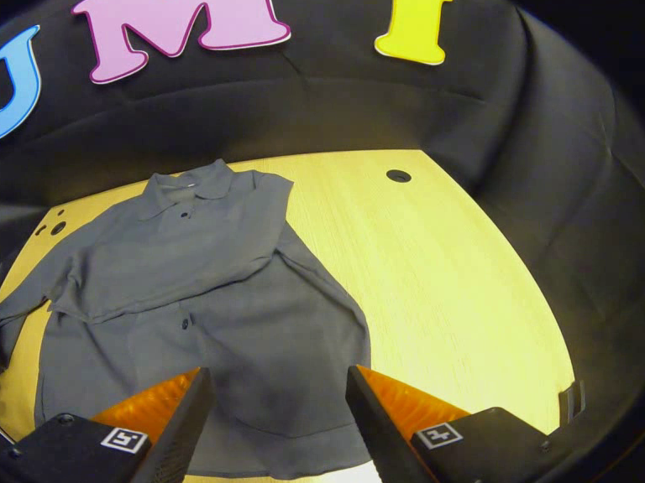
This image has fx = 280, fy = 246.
Find the real distance, not the image one, between the grey button-up shirt at pixel 244,345 and the yellow wooden table at pixel 454,285.
Between the grey button-up shirt at pixel 244,345 and the yellow wooden table at pixel 454,285, the distance is 29.3cm.
Which lies at a shorter distance from the camera: the yellow wooden table at pixel 454,285 or the grey button-up shirt at pixel 244,345?
In the depth comparison of the yellow wooden table at pixel 454,285 and the grey button-up shirt at pixel 244,345, the closer one is the grey button-up shirt.
Tell me if pixel 388,400 is farther away than pixel 349,319.
nope
Which has the larger depth value, pixel 155,327 or pixel 298,243?
Between pixel 155,327 and pixel 298,243, the greater distance from the camera belongs to pixel 298,243.
Please tell me the depth of pixel 76,391 as seen from the camera.
Pixel 76,391 lies at roughly 17.3cm from the camera.
How far does the camera sit from pixel 340,300?
The camera's distance to pixel 340,300 comes out to 31.6cm.
